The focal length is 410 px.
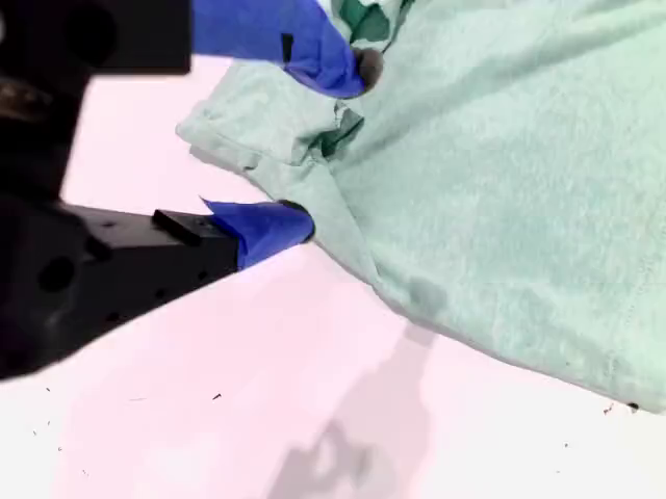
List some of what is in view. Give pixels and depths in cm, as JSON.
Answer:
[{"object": "t-shirt", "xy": [501, 178], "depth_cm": 14.8}]

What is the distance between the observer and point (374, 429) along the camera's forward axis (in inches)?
5.99

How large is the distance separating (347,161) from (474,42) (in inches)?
2.75

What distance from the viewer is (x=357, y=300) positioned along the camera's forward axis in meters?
0.171

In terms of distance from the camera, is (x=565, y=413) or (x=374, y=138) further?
(x=374, y=138)

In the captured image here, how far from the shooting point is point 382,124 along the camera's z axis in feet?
0.583

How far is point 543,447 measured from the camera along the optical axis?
121mm

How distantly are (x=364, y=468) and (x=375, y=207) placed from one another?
0.101 meters

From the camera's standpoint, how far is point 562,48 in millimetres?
146

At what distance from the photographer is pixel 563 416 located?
0.396ft

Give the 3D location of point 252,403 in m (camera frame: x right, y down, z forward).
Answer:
(-0.038, 0.068, 0.188)

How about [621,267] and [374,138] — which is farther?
[374,138]

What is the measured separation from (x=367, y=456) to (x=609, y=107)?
148 mm

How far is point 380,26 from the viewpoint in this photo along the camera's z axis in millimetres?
178

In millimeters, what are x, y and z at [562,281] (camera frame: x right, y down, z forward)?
(72, 8, 129)

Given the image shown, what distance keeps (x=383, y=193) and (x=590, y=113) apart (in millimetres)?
78

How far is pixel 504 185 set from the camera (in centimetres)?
14.7
